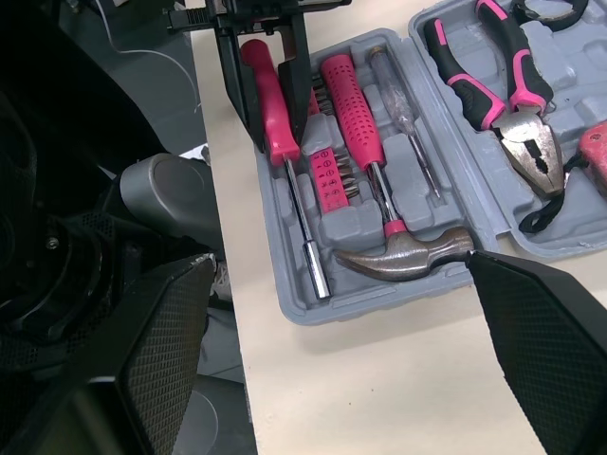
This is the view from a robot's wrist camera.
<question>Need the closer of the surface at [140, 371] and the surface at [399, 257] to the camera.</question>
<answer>The surface at [140, 371]</answer>
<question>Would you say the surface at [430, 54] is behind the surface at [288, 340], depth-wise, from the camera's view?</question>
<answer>Yep</answer>
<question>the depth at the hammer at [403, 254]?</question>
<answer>Approx. 202 millimeters</answer>
